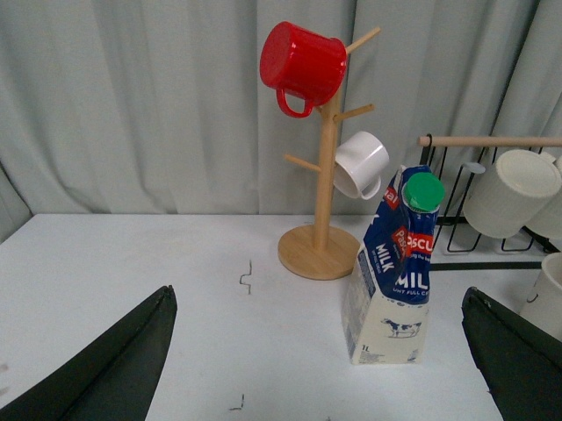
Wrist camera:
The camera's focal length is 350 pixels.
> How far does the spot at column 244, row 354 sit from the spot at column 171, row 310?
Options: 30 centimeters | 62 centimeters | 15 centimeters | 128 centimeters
30 centimeters
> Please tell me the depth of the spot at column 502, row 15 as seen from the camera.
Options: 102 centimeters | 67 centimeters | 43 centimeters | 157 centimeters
43 centimeters
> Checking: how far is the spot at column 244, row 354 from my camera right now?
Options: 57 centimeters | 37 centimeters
37 centimeters
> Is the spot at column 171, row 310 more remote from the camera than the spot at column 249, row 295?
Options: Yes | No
No
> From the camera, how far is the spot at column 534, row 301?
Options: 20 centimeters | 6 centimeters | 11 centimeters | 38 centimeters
38 centimeters
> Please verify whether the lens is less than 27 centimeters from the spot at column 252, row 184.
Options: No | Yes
No
